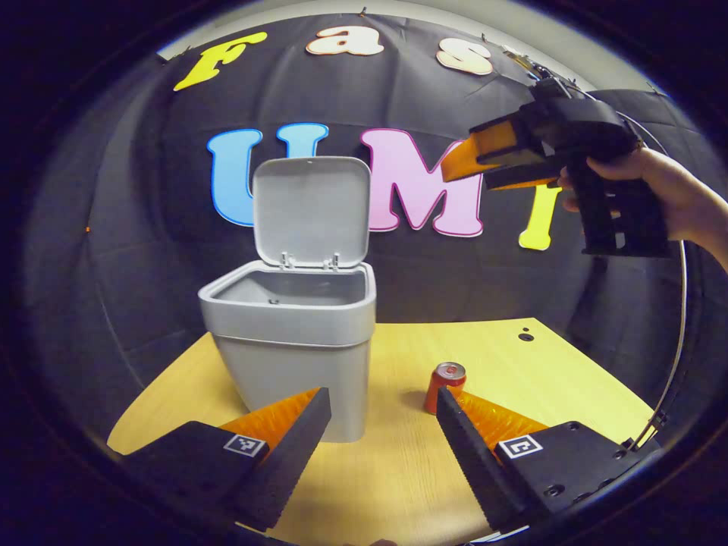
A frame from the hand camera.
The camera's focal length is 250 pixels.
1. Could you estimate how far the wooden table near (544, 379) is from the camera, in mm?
Estimated at 442 millimeters.
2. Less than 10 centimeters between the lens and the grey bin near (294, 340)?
no
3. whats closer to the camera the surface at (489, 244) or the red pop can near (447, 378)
The red pop can near (447, 378), it seems.
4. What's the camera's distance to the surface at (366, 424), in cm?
That's 36.1 centimeters.
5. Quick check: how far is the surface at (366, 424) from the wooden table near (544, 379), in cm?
My estimate is 47.5 centimeters.
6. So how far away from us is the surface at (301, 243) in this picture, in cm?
Depth: 39.1 centimeters.
